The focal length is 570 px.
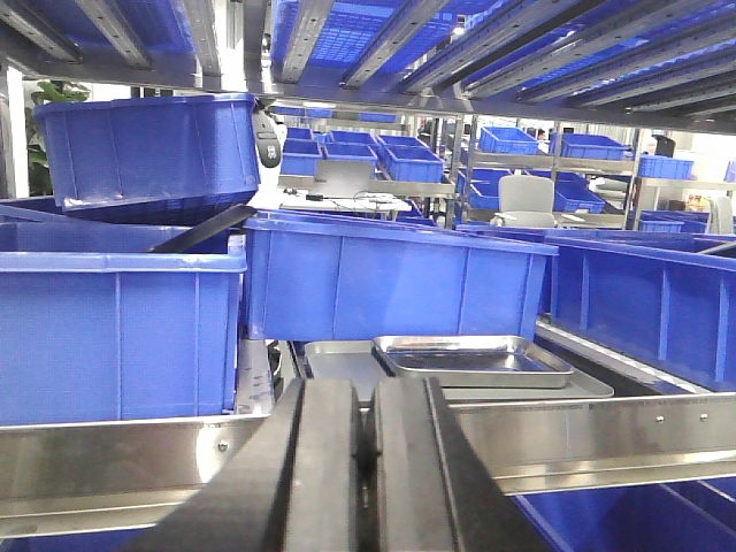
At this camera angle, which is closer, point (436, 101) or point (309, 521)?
point (309, 521)

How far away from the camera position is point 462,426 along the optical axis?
57.1 centimetres

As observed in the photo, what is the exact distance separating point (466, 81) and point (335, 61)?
0.334 meters

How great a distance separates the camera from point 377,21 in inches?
39.98

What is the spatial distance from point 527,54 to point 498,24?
255 millimetres

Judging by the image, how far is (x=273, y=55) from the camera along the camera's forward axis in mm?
1277

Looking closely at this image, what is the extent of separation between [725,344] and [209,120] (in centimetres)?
87.1

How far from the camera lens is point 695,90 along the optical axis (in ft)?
3.901

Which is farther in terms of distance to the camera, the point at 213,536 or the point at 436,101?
the point at 436,101

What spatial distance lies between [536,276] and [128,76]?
98.7cm

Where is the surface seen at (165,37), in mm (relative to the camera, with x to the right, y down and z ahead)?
(-388, -438, 1174)

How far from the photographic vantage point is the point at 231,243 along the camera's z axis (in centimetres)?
65.4

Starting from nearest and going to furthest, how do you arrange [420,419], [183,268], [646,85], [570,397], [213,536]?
[213,536], [420,419], [183,268], [570,397], [646,85]

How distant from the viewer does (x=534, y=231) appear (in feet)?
3.704

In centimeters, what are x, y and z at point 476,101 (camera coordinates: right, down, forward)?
(31.2, -37.9, 144.7)

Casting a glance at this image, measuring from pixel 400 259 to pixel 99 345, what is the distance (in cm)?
44.1

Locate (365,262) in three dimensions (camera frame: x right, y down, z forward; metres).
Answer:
(0.016, 0.018, 0.834)

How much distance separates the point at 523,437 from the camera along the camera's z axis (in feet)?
1.953

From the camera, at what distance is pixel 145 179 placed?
1.005m

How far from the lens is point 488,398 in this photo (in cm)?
67.4

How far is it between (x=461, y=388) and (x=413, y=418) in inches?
24.62

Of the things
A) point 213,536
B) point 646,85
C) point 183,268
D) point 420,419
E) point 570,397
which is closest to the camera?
point 213,536

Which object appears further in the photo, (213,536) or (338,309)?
(338,309)
